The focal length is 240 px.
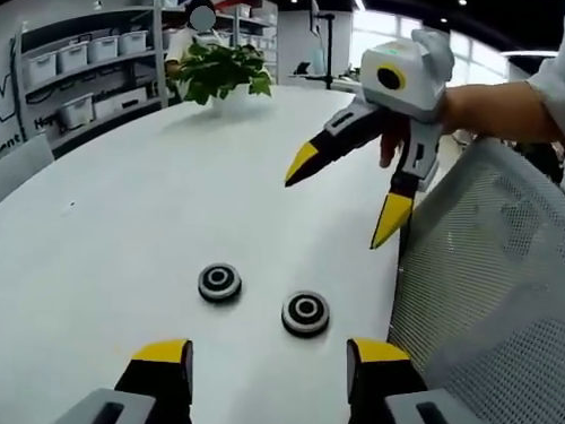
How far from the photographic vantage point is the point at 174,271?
24.5 cm

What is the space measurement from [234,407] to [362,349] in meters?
0.123

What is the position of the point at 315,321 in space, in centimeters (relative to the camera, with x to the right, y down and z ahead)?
(2.8, 9.2, 18.6)

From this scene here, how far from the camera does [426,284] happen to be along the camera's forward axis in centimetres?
23.0

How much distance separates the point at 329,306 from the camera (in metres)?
0.217

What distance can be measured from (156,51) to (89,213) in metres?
2.369

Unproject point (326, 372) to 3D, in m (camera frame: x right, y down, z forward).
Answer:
(0.037, 0.131, 0.162)

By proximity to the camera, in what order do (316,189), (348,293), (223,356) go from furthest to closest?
(316,189) > (348,293) > (223,356)

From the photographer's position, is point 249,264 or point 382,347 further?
point 249,264

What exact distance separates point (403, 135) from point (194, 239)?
282 mm

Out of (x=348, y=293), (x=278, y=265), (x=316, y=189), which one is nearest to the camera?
(x=348, y=293)

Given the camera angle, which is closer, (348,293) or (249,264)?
(348,293)

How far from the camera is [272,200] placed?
36.4cm

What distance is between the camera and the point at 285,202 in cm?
36.1

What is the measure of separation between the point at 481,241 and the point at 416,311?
107mm

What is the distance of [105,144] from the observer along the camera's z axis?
2.294ft

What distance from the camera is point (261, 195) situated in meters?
0.378

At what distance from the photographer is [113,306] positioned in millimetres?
197

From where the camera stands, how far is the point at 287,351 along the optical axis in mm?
179

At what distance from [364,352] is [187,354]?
7.7cm

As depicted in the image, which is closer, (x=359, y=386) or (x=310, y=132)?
(x=359, y=386)

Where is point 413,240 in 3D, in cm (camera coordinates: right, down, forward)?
(18.9, 3.8, 30.8)

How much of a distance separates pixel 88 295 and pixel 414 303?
384 mm
